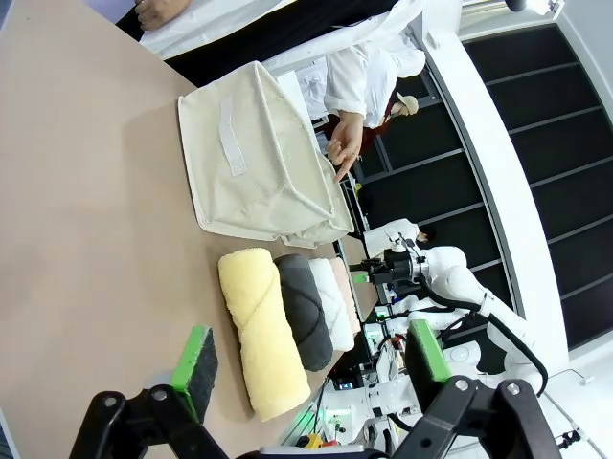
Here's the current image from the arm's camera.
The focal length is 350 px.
1. the spot at (230, 204) or the spot at (531, 251) nearer to camera
the spot at (230, 204)
2. Estimate the distance from the camera to the spot at (478, 185). In feet, please.
12.9ft
3. From this vantage point, how far off is the spot at (379, 173)? In feet, please.
14.2ft
4. Is the spot at (188, 407) in excess of 0.7ft from the lens? (Y/N)
N
